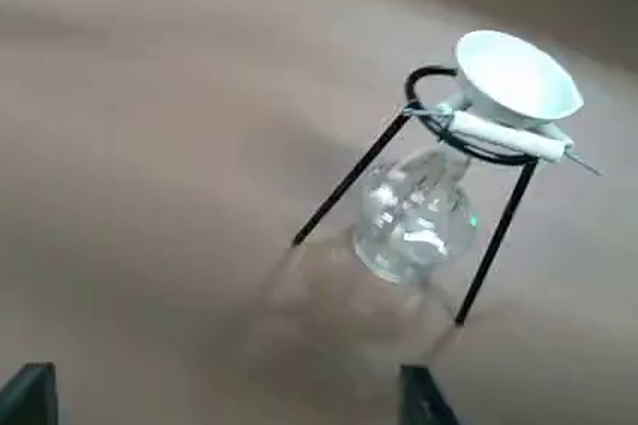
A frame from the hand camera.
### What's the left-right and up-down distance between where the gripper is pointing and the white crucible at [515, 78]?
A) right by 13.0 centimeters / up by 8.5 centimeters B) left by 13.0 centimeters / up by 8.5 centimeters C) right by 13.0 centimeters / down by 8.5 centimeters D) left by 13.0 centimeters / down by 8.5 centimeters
A

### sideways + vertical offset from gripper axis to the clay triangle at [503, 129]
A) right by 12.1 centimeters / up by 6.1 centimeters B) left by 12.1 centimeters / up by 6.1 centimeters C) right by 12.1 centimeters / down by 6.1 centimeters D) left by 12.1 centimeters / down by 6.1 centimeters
A

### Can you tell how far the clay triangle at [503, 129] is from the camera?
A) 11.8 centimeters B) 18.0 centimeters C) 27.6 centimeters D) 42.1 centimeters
C

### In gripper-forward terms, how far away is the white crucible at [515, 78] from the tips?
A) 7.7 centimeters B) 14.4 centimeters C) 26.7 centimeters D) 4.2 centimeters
B

